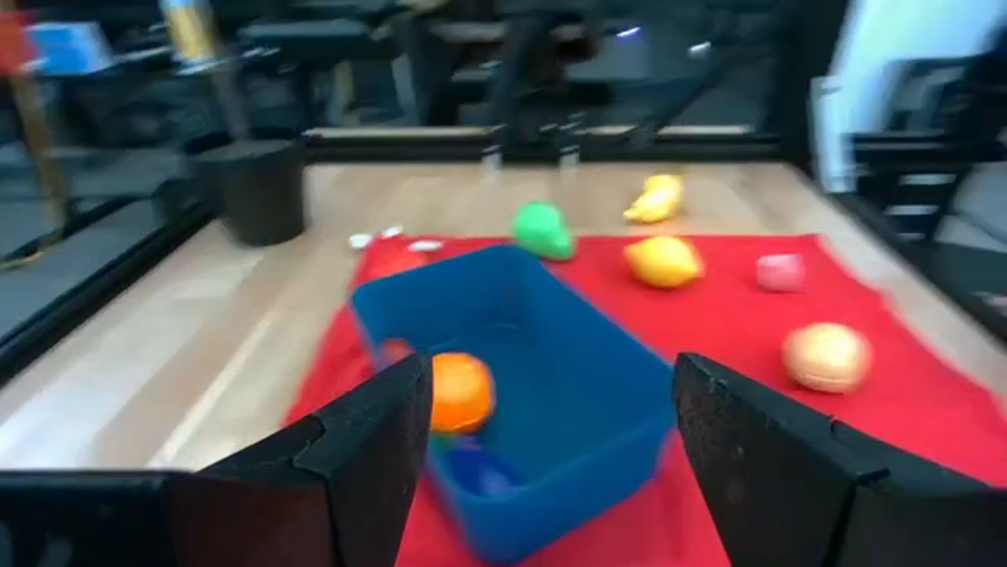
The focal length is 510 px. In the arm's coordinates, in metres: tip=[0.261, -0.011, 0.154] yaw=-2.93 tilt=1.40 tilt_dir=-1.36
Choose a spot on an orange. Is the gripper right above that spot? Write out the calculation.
Orange: at (463, 380)
Where the gripper would land: below the picture
Gap right in the picture ≈ -0.036 m
Gap up in the picture ≈ 0.139 m
Picture right, in the arm's axes = (cos(yaw), sin(yaw)) = (cos(-2.93), sin(-2.93)) = (-0.978, -0.210)
Picture up, in the arm's axes = (-sin(yaw), cos(yaw)) = (0.210, -0.978)
Move = gap right × picture right + gap up × picture up = -0.036 × (-0.978, -0.210) + 0.139 × (0.210, -0.978) = (0.064, -0.128) m
Target = tip + move = (0.261, -0.011) + (0.064, -0.128) = (0.325, -0.139) m
Distance to move = √(0.064² + (-0.128)²) = 0.143 m
Lined up (within 0.02 m)? 0.143 ≥ 0.02, so no
